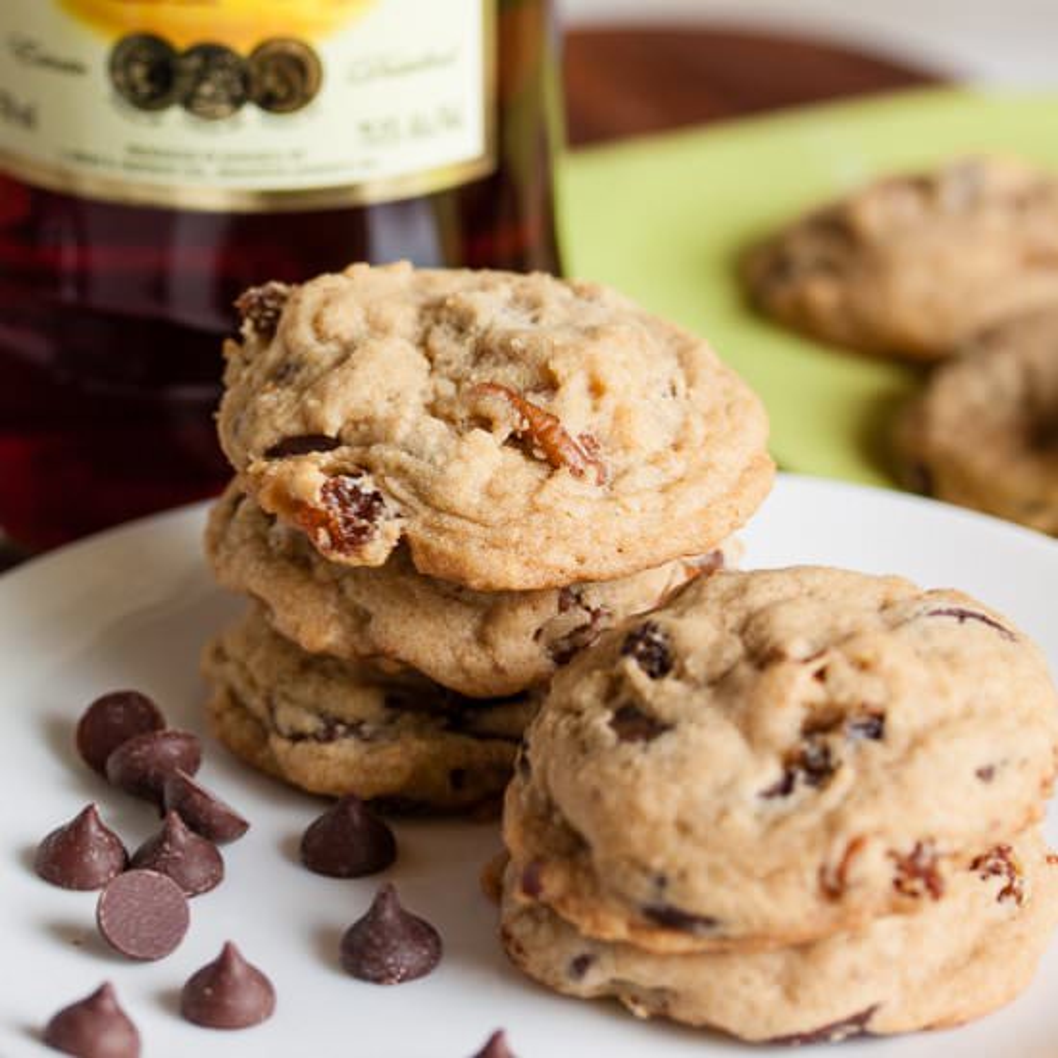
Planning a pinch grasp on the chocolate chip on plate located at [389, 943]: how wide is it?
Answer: 11 millimeters
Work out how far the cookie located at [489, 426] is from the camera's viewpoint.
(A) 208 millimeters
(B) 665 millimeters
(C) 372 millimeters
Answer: (C) 372 millimeters
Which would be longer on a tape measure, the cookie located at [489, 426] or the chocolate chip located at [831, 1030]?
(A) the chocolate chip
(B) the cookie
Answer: (B) the cookie
